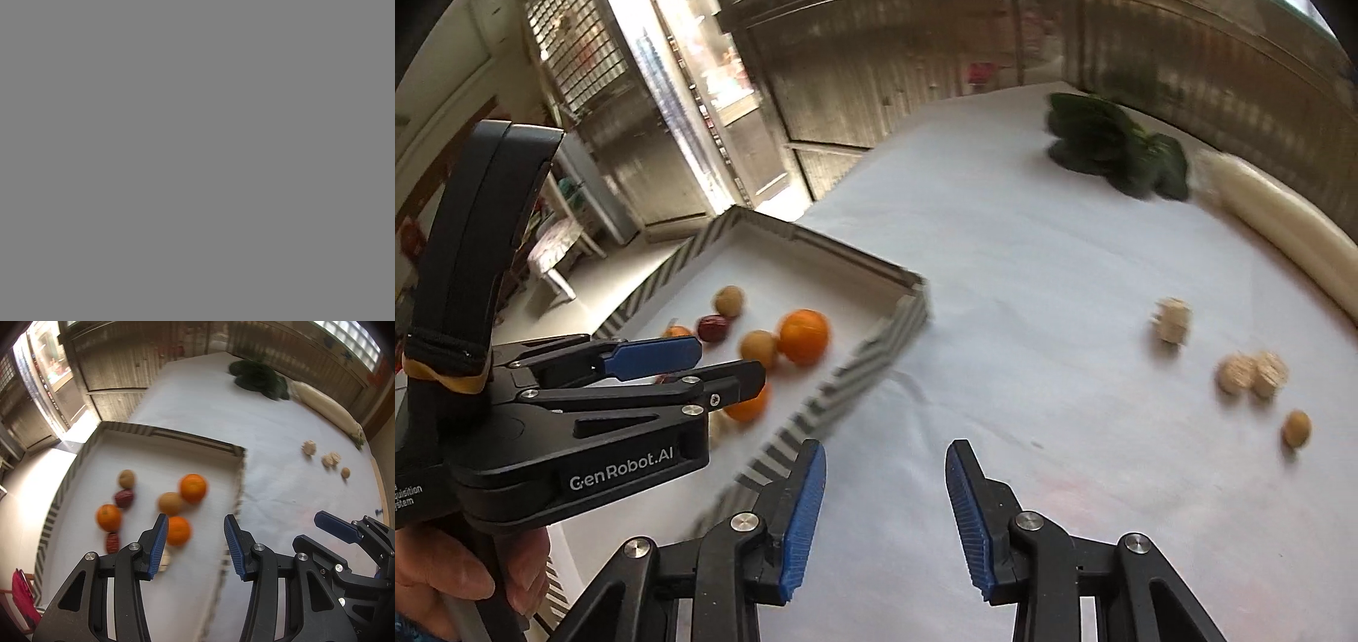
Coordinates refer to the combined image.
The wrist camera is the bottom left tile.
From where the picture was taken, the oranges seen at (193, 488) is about 6.4 in away.
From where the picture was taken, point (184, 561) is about 6.0 in away.
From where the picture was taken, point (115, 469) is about 7.7 in away.
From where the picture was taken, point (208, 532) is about 6.6 in away.
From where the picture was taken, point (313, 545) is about 3.2 in away.
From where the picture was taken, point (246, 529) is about 6.8 in away.
